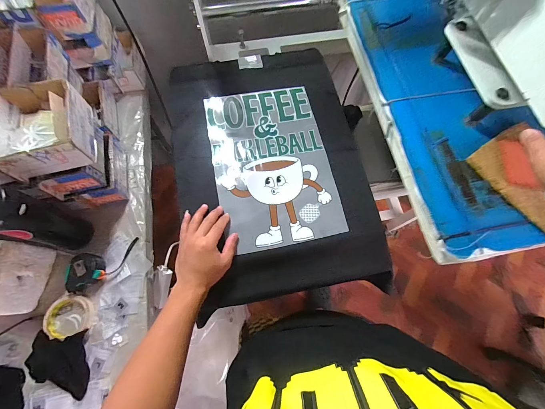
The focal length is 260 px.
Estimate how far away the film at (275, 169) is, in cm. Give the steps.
Opposite edges: (253, 91), (291, 244)
Physical size ~ 34.7 cm
Apparent size = sqrt((291 - 253)**2 + (244 - 91)**2) = 158 px
Distance from the camera = focal length * physical size / apparent size = 260 * 34.7 / 158 = 57.1 cm
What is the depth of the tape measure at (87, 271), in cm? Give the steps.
Opposite edges: (82, 253), (82, 292)
Physical size ~ 8.9 cm
Apparent size = 292 - 253 = 39 px
Distance from the camera = focal length * physical size / apparent size = 260 * 8.9 / 39 = 59.3 cm
